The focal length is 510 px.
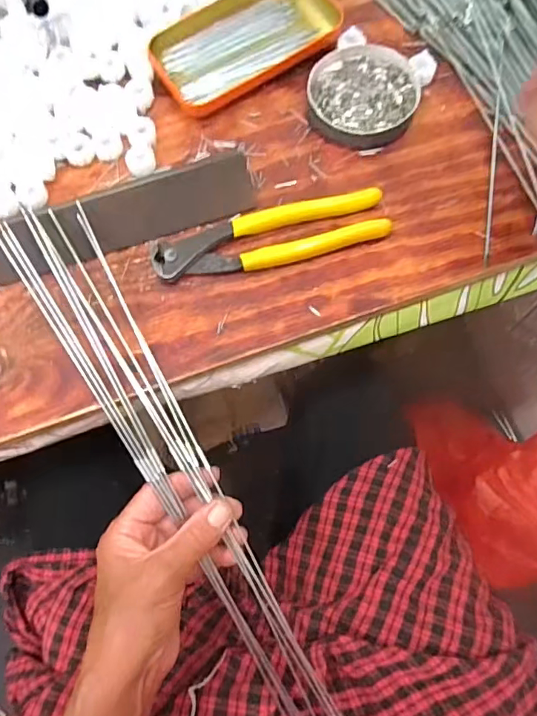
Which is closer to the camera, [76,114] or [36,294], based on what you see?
[36,294]

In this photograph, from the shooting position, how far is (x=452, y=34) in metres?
0.439

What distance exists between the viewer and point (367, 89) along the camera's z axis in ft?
1.376

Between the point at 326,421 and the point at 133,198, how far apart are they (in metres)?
0.807

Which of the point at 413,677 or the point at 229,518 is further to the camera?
the point at 413,677

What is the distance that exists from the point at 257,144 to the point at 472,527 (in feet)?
2.169

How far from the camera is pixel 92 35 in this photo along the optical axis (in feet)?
1.430

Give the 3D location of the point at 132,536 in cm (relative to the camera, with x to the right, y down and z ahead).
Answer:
(-9.0, 11.8, 31.9)

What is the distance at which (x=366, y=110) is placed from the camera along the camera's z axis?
0.412 meters

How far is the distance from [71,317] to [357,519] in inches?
11.60

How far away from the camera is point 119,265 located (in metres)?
0.375

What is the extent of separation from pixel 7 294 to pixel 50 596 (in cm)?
26.1

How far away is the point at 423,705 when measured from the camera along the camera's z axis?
36.3 centimetres

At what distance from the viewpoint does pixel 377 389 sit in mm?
1108

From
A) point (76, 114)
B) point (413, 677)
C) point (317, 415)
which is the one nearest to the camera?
point (413, 677)

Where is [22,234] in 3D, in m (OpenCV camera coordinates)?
(-0.164, -0.081, 0.339)

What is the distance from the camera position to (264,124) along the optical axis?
1.369 ft

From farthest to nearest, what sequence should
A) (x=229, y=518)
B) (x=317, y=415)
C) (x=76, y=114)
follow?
(x=317, y=415)
(x=76, y=114)
(x=229, y=518)

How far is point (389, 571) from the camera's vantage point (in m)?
0.413

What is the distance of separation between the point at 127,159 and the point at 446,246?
24.4 cm

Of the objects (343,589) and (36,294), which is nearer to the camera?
(36,294)

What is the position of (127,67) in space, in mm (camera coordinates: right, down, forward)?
(-114, -229, 430)

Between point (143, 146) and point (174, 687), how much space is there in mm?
427
